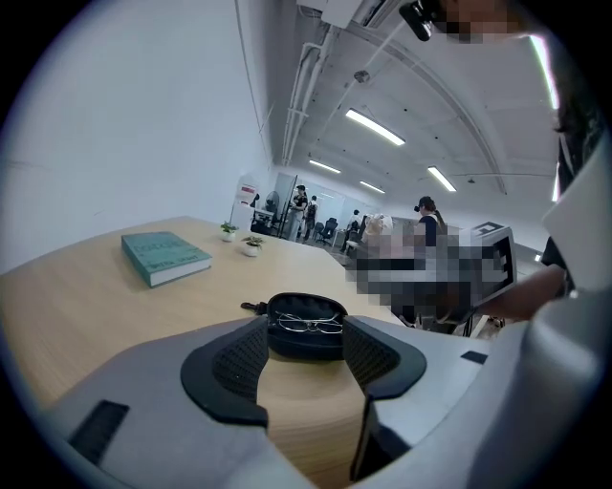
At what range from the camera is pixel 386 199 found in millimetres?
4888

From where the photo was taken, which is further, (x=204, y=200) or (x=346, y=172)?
(x=346, y=172)

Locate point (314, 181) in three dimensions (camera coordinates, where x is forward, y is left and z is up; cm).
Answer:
(505.5, -29.1, 231.8)

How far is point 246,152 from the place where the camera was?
6.081 ft

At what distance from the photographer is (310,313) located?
11.14 inches

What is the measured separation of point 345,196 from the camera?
199.52 inches

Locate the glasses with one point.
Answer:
(312, 326)

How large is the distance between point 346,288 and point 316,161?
17.777 ft

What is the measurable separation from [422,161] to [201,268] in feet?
18.086

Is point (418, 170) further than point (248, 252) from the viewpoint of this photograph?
Yes

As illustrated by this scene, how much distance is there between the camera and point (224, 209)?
172.4 centimetres

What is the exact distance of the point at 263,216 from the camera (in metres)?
3.360

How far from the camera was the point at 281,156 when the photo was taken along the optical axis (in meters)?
4.704

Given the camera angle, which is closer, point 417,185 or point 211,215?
point 211,215

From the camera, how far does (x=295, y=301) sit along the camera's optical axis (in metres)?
0.290

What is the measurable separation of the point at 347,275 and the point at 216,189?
1.508 metres

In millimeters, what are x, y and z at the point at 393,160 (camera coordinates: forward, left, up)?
(4024, -2930, 2827)

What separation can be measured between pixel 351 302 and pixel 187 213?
1232 mm
